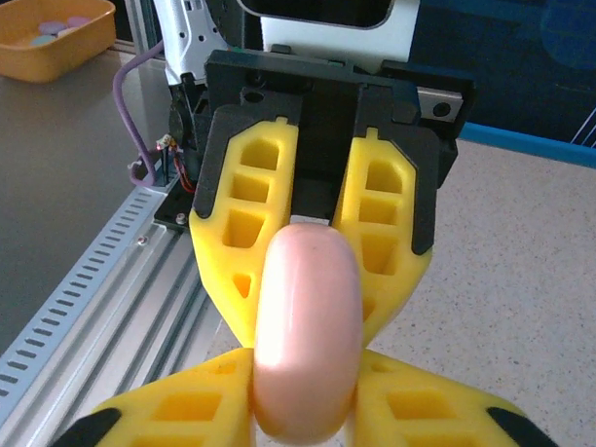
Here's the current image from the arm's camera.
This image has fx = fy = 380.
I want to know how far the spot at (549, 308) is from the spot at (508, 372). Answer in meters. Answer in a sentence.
The vector from the spot at (549, 308) to the spot at (508, 372) has a length of 0.110 meters.
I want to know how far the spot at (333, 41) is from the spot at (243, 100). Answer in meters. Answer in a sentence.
The vector from the spot at (333, 41) to the spot at (243, 100) has a length of 0.042 meters.
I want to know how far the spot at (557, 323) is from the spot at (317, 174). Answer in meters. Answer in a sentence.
The vector from the spot at (557, 323) to the spot at (317, 174) has a length of 0.404 meters.
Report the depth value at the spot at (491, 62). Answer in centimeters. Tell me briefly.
The spot at (491, 62) is at a depth of 63.8 centimeters.
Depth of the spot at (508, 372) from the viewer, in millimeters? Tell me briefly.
The depth of the spot at (508, 372) is 371 millimeters.
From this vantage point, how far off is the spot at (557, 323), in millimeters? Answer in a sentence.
Along the camera's viewing axis, the spot at (557, 323) is 417 millimeters out.
